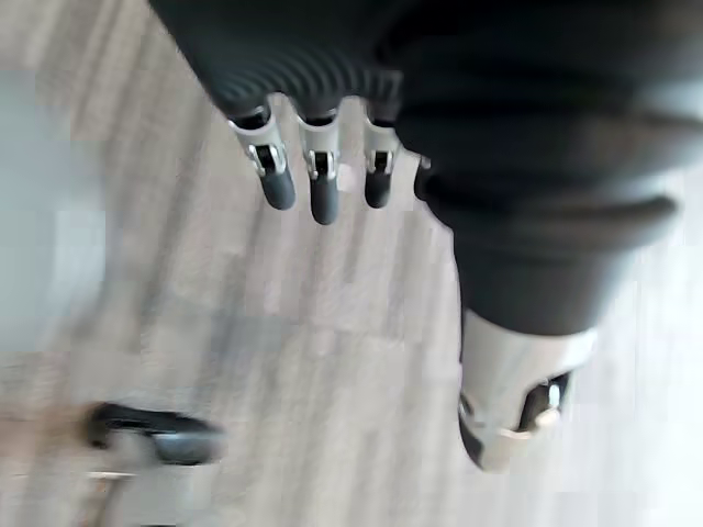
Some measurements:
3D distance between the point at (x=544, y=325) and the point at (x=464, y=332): 0.019m
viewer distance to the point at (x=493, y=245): 0.062m
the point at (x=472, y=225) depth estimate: 0.063m
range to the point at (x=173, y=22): 0.064m
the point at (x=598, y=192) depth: 0.053m
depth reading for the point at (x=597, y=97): 0.046m
